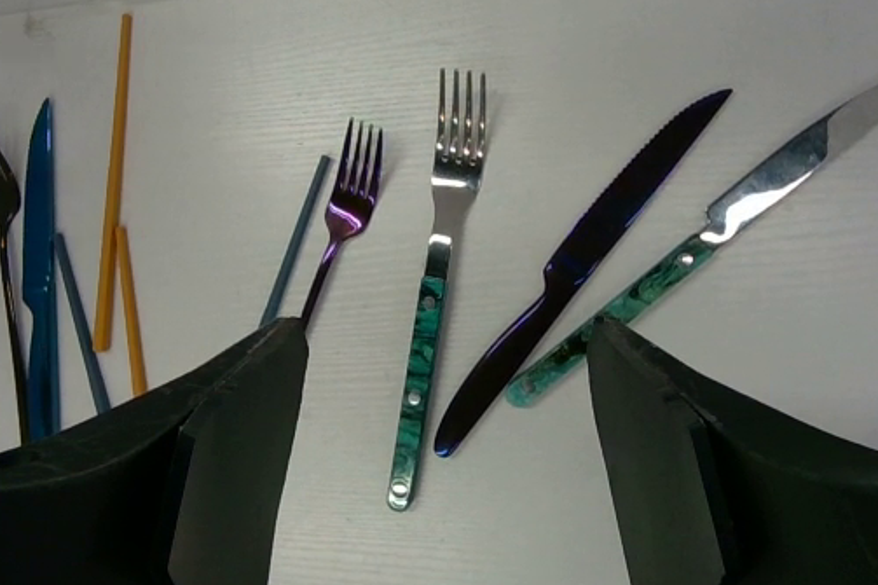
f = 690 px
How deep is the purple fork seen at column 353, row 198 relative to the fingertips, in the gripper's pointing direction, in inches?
about 6.3 inches
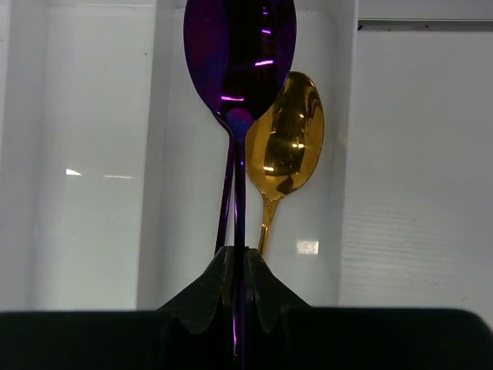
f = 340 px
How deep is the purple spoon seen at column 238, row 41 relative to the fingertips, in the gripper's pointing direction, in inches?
about 1.8 inches
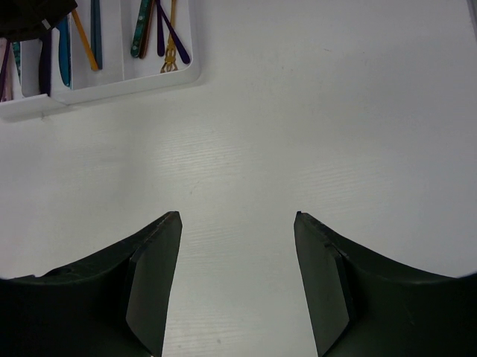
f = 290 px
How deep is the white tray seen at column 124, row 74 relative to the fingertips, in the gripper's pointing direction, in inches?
about 11.8 inches
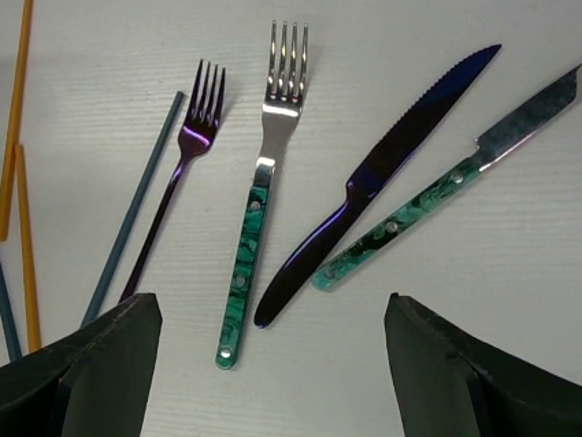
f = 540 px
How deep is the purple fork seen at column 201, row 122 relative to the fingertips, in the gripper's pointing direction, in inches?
about 7.7 inches
